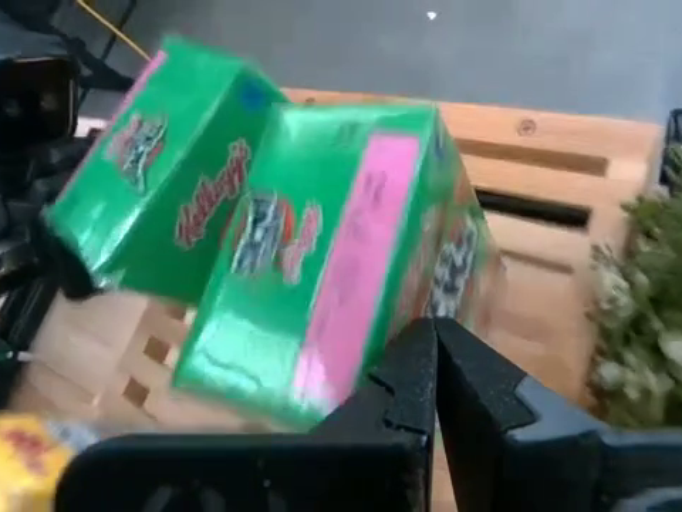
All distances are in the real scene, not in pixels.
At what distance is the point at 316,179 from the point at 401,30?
1.833 meters

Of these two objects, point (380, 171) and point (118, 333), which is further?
point (118, 333)

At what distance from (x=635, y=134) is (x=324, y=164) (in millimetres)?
149

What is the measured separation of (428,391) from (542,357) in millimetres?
127

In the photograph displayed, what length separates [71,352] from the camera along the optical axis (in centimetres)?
61.9

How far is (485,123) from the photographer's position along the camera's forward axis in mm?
222

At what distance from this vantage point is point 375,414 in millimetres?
62

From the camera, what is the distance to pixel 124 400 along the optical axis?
0.291 metres

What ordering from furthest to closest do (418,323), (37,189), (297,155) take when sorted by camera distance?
1. (37,189)
2. (297,155)
3. (418,323)

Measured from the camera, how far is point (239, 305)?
113 millimetres

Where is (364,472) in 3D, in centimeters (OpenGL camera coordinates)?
(0.2, -1.6, -3.5)

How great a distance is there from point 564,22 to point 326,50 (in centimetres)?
94.1

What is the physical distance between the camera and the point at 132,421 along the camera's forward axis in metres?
0.282

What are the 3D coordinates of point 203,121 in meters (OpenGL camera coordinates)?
(-0.034, 0.034, -0.121)

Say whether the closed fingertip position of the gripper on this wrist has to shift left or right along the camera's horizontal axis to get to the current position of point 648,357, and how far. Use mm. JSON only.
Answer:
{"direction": "right", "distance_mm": 71}

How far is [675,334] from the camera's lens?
4.56 inches

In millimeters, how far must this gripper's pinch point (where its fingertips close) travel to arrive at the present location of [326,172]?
48

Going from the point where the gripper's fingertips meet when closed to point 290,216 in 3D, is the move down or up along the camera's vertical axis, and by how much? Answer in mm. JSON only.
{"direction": "up", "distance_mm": 28}

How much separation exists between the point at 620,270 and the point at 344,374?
10.7cm

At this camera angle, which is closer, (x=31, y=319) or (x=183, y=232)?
(x=183, y=232)

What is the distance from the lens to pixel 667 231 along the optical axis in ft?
0.473

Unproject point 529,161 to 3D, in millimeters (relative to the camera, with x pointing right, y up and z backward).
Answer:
(87, 44, -205)

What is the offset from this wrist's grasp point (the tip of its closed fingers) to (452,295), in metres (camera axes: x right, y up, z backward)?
(0.010, 0.007, -0.028)

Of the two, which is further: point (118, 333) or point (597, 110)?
point (597, 110)

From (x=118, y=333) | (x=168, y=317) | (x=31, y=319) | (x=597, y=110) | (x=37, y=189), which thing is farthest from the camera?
(x=597, y=110)

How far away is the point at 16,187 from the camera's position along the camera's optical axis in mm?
222

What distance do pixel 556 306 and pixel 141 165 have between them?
0.155 meters
